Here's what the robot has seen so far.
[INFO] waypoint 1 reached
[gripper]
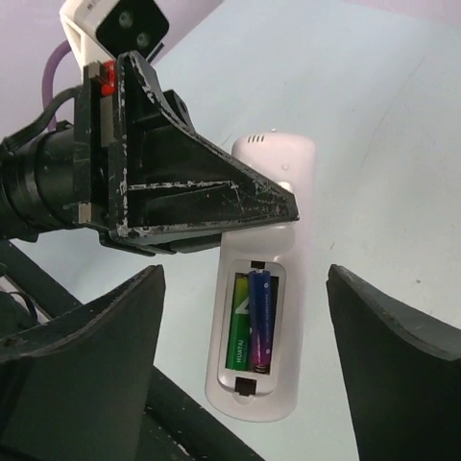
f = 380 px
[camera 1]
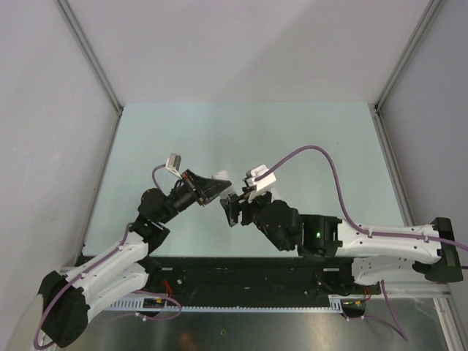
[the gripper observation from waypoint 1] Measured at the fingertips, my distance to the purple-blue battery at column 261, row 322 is 3.9cm.
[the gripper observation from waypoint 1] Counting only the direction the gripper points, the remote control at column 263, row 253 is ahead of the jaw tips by 2.6cm.
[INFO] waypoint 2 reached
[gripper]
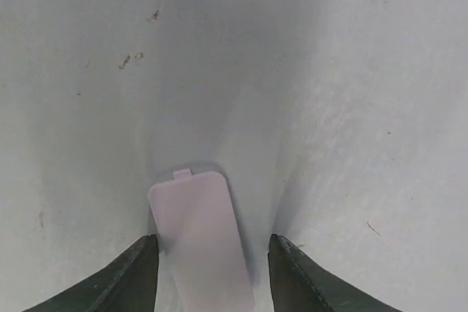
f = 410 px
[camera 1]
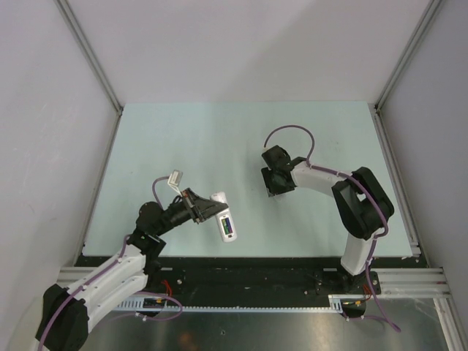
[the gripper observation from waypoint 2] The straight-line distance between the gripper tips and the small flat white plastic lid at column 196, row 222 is 1.0cm.
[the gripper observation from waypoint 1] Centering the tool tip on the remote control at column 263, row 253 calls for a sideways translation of 0.9cm to the right.
